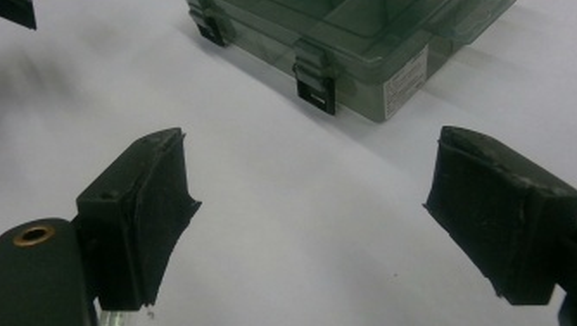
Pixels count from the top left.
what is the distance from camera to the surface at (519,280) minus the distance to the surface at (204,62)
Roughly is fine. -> -20 centimetres.
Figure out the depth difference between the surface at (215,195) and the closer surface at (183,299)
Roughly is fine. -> 3 centimetres.
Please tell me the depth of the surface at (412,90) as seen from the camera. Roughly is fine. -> 21 centimetres.
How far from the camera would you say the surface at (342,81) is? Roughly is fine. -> 20 centimetres.
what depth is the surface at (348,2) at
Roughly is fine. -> 21 centimetres.
